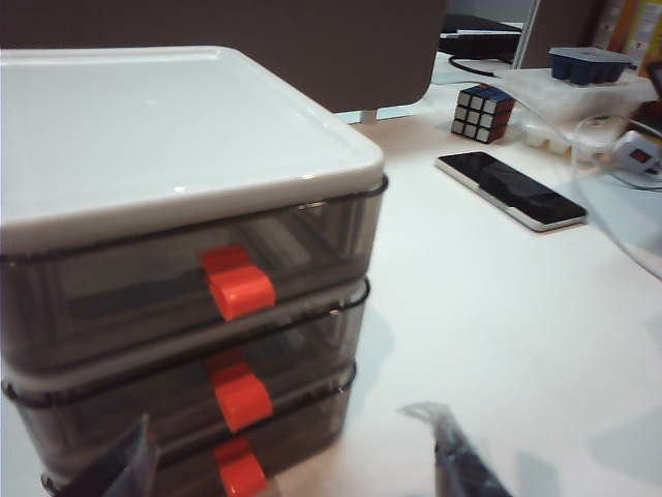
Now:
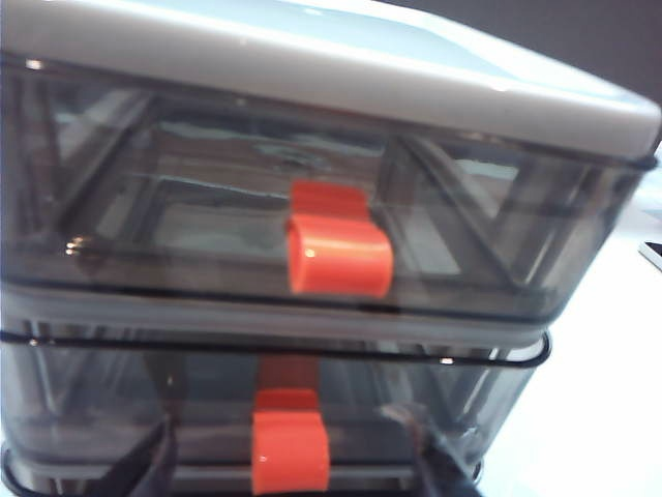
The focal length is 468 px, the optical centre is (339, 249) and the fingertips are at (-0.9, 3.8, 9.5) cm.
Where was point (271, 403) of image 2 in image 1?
[223, 379]
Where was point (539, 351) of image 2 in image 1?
[364, 291]
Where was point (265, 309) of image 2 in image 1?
[208, 327]
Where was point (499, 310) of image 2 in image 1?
[337, 278]
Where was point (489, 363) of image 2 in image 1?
[342, 307]
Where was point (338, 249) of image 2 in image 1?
[244, 288]
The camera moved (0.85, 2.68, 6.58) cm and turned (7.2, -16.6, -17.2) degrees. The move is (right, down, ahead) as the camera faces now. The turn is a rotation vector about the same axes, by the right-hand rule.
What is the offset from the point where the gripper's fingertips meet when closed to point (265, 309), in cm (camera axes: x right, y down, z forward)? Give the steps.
In image 1: (208, 327)
Lens distortion: small
With the camera's turn undone = (208, 327) rotated by (-7.2, 16.6, 17.2) degrees = (318, 362)
Shift in x = 318 − 265 = 53 px
Pixels from centre = 318 − 339 = -21 px
Depth = (focal length × move right − pixels from centre × move ahead) / shift = (468 × 0.85 − (-21) × 6.58) / 53 = (397.8 − (-138.18)) / 53 = 535.98 / 53 = 10.1 cm
Right of the camera = (x − centre x) × depth / focal length = (265 − 339) × 10.1 / 468 = -1.6 cm
Down from the camera = (y − centre y) × depth / focal length = (309 − 249) × 10.1 / 468 = 1.3 cm
From the fingertips = (right, down, depth) − fingertips = (-1.6, 1.3, 10.1) − (-0.9, 3.8, 9.5) = (-0.7, -2.5, 0.6) cm
Between the fingers? no
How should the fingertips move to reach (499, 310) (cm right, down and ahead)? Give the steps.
In image 1: (337, 278)
Lens distortion: small
With the camera's turn undone = (337, 278) rotated by (-7.2, 16.6, 17.2) degrees = (457, 359)
Shift in y = 359 − 310 = 49 px
Pixels from centre = 359 − 249 = 110 px
Depth = (focal length × move down − pixels from centre × move ahead) / shift = (468 × 2.68 − 110 × 6.58) / 49 = (1254.24 − 723.8) / 49 = 530.44 / 49 = 10.8 cm
Right of the camera = (x − centre x) × depth / focal length = (499 − 339) × 10.8 / 468 = 3.7 cm
Down from the camera = (y − centre y) × depth / focal length = (310 − 249) × 10.8 / 468 = 1.4 cm
From the fingertips = (right, down, depth) − fingertips = (3.7, 1.4, 10.8) − (-0.9, 3.8, 9.5) = (4.6, -2.4, 1.3) cm
Between the fingers? no
